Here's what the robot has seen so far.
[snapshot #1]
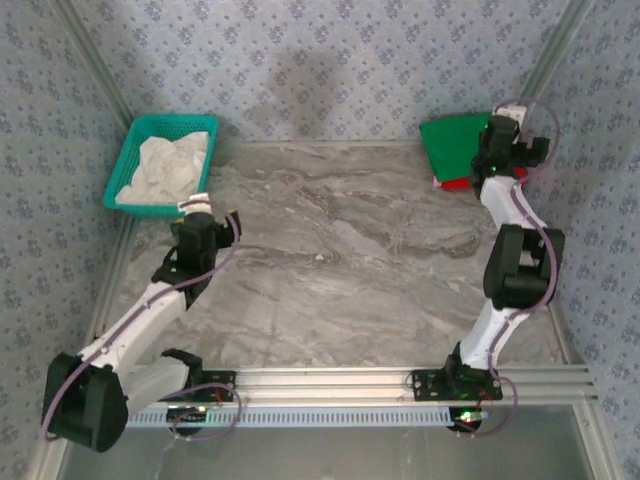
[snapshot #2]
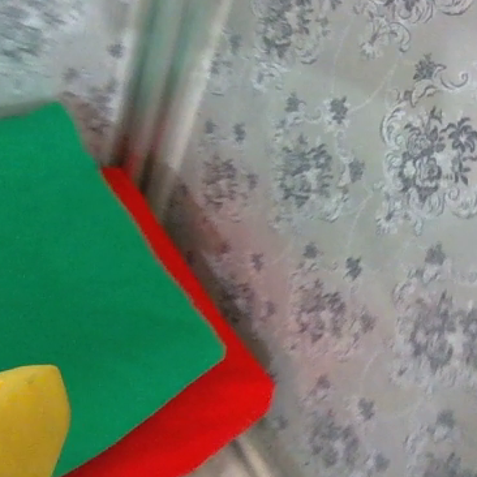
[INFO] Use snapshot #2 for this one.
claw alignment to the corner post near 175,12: Left by 3.3 in; up by 1.6 in.
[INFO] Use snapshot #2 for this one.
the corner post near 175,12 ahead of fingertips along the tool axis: 10.3 in.
